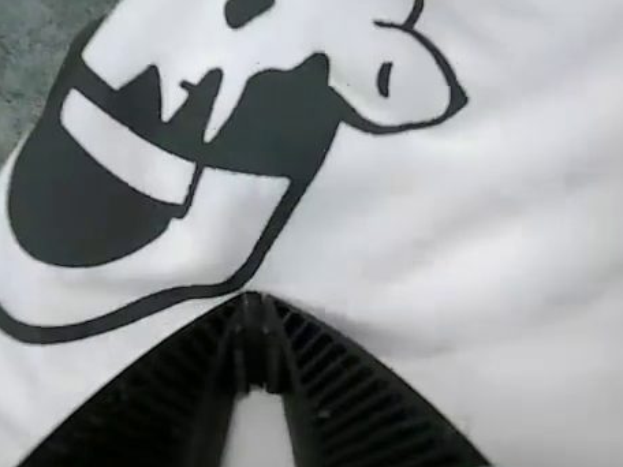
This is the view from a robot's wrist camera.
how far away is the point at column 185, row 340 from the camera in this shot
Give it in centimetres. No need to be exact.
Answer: 11 cm.
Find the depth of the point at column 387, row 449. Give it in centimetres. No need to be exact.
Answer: Close to 9 cm.
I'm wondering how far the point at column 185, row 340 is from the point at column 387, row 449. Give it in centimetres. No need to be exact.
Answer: approx 4 cm
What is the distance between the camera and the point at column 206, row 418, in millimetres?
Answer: Roughly 100 mm.
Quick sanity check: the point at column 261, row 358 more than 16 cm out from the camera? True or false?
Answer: False
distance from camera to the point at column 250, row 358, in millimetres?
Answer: Around 121 mm.
